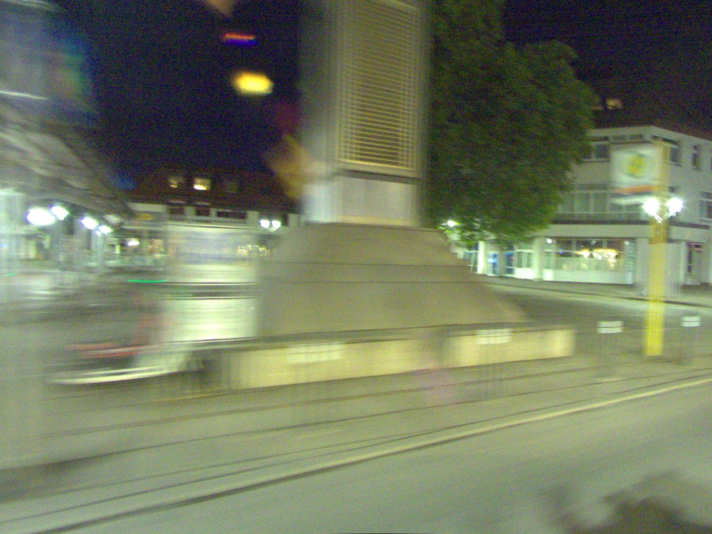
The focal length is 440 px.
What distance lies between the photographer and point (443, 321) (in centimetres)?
639

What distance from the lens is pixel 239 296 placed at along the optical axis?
4.77 meters

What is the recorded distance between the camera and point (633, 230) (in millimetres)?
29993

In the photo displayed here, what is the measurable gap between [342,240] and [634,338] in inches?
238

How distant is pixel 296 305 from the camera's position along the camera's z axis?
5.84 meters

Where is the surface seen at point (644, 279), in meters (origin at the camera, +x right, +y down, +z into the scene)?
(5.02, 0.21, 7.30)

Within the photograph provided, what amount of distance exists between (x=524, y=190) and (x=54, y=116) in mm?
19188

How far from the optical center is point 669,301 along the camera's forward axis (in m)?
16.7

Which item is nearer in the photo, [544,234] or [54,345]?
[54,345]

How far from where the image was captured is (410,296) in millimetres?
6618

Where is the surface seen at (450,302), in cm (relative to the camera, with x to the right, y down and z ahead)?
(149, 53, 682)

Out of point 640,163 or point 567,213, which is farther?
point 567,213

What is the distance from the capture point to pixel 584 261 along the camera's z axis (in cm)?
3283

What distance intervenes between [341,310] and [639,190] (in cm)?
563

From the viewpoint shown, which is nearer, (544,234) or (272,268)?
(272,268)

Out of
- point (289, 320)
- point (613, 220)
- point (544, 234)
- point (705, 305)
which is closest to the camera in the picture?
point (289, 320)

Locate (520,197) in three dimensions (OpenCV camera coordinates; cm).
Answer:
(737, -299, 1918)

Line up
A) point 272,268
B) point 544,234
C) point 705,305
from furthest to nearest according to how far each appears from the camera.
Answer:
point 544,234 > point 705,305 > point 272,268

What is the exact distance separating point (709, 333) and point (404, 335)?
7.84 metres

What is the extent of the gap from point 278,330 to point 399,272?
7.46ft

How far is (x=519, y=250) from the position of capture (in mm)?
37469

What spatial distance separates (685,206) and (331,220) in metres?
36.4

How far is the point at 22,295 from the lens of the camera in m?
12.2
